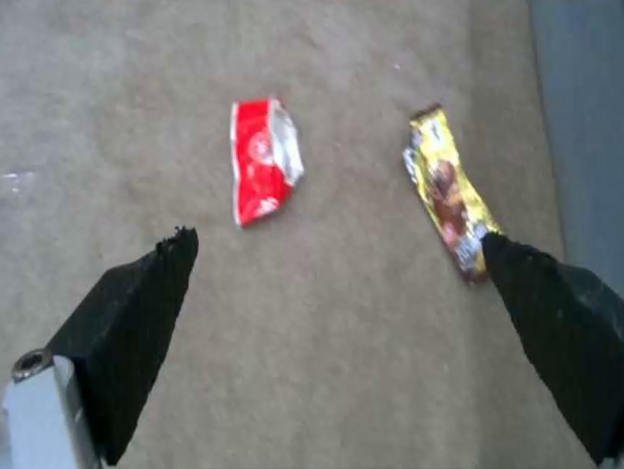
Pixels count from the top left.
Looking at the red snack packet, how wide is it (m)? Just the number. 0.098
